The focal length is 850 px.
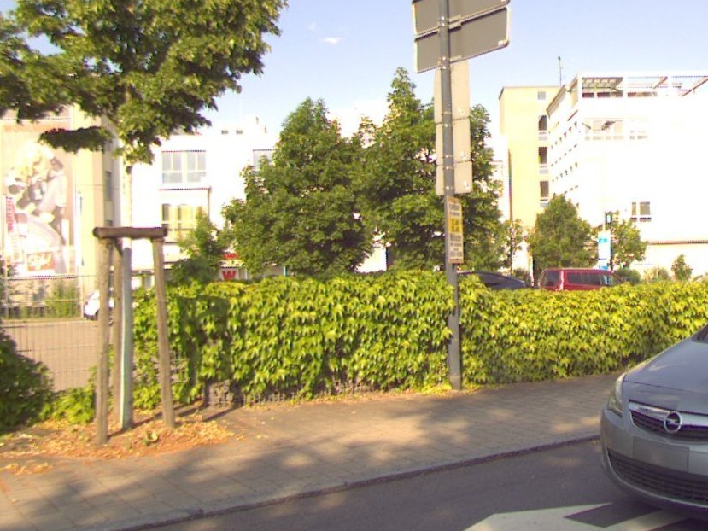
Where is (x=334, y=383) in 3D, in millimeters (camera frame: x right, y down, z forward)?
(-170, 1151, 8712)

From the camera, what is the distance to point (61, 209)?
208 feet

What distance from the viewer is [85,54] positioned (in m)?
7.08

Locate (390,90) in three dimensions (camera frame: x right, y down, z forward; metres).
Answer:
(0.85, -3.77, 19.03)

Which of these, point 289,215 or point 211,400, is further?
point 289,215

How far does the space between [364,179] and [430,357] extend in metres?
9.97

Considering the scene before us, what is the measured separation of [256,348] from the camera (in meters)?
8.16

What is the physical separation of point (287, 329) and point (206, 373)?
2.70ft

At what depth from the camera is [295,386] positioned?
8.53 meters

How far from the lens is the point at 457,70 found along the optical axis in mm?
9261

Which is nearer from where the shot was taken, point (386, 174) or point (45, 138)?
point (45, 138)

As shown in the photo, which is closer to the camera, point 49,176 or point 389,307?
point 389,307

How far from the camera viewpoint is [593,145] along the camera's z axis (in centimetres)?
7141

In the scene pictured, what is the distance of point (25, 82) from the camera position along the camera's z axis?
6.20 metres

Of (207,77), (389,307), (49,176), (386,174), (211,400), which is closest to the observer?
(207,77)

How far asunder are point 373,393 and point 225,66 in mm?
3548

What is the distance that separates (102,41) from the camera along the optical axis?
6635 mm

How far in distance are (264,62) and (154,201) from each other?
60.0m

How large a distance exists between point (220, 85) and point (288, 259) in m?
18.1

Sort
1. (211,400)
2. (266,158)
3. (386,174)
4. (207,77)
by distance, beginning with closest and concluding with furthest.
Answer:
(207,77), (211,400), (386,174), (266,158)

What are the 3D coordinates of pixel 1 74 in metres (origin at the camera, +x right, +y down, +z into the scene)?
(-2.30, -1.22, 6.04)

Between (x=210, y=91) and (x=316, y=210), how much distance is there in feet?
60.1

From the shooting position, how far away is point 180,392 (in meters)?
8.31
